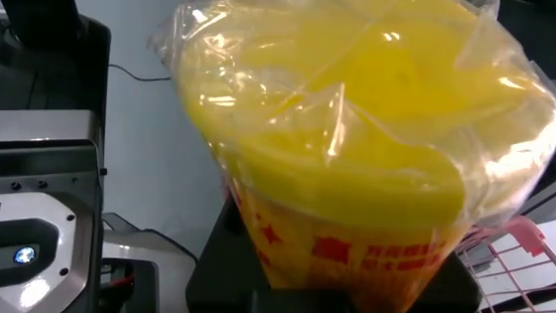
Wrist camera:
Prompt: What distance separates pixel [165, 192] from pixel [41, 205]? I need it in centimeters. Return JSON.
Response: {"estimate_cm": 76.7}

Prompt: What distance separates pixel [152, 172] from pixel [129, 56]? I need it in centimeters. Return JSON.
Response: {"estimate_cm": 59.3}

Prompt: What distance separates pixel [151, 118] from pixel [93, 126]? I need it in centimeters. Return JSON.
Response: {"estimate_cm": 90.9}

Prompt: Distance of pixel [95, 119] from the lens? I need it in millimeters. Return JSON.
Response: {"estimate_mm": 411}

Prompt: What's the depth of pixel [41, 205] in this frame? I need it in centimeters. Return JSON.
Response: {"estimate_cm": 35.5}

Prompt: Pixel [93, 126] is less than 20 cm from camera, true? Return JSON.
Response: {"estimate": false}

